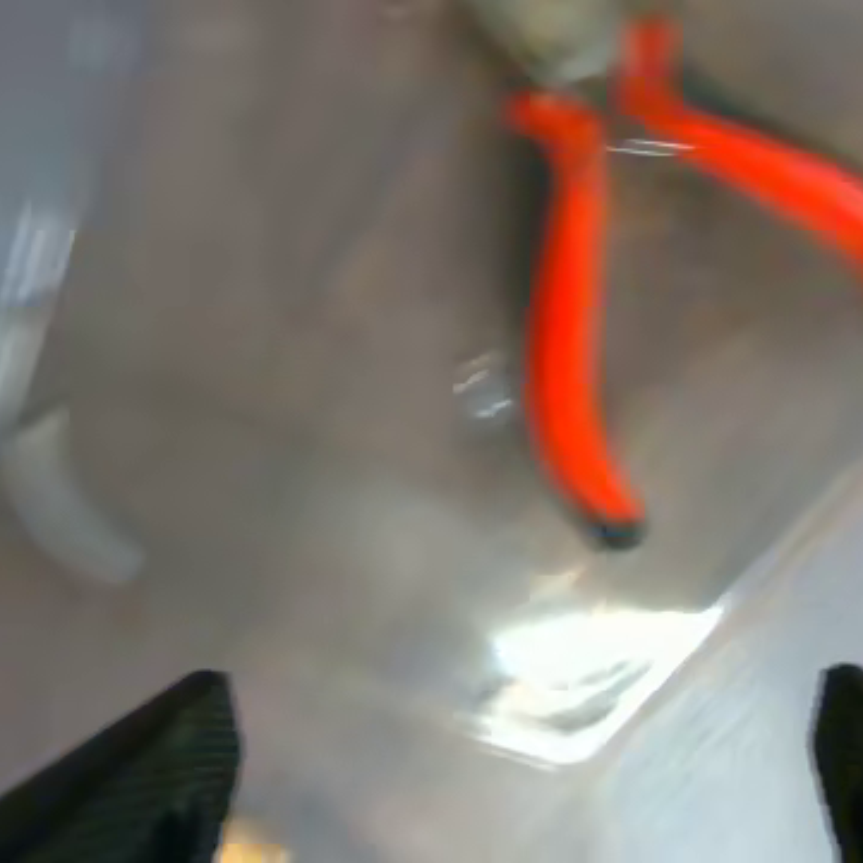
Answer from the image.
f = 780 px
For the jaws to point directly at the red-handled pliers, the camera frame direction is up.
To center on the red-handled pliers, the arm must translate right.
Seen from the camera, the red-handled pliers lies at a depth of 14 cm.
